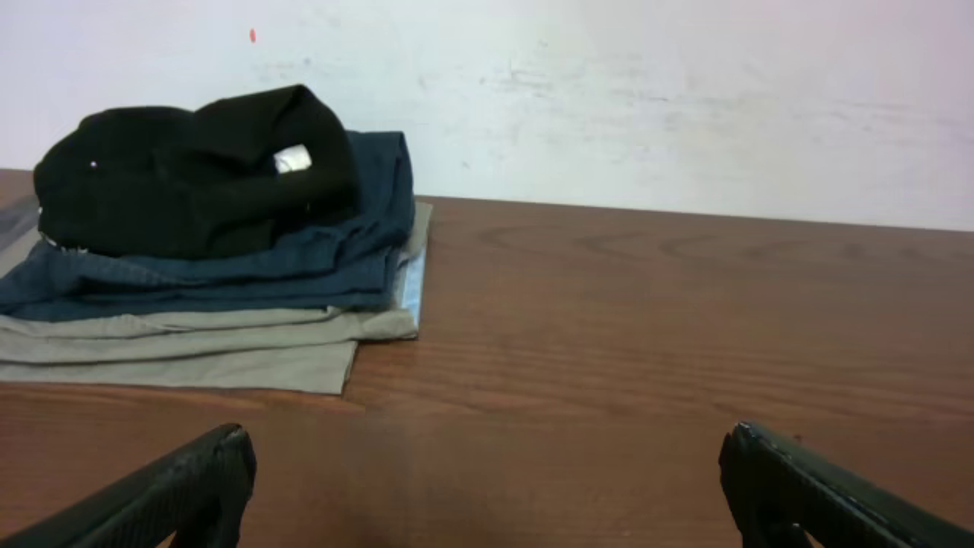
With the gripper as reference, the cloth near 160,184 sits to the left.
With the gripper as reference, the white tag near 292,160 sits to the left.
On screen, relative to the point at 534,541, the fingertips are higher.
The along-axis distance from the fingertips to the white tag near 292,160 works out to 34.8cm.
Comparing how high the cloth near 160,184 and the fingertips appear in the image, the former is higher.
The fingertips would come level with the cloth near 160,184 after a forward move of 28.4cm.
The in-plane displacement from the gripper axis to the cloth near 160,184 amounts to 24.5cm left and 2.8cm down.
